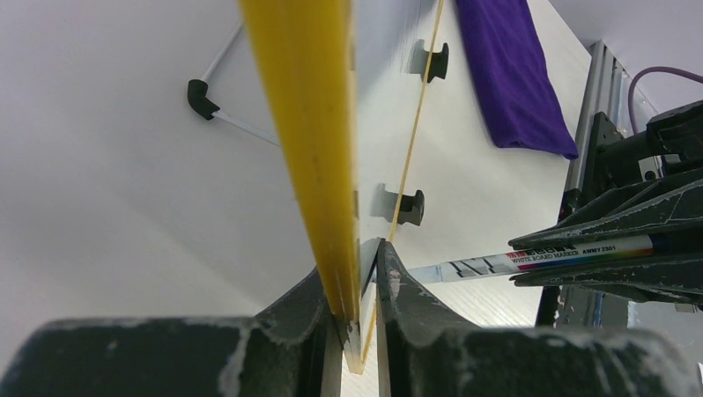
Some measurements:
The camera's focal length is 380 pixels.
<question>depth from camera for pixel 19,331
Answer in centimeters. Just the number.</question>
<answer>16.3</answer>
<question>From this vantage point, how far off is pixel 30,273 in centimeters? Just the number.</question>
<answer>17.1</answer>
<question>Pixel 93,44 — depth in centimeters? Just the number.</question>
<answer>21.5</answer>
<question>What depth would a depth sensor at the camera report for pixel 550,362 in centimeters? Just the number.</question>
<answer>3.1</answer>
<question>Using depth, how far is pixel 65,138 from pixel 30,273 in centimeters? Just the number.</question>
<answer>6.7</answer>
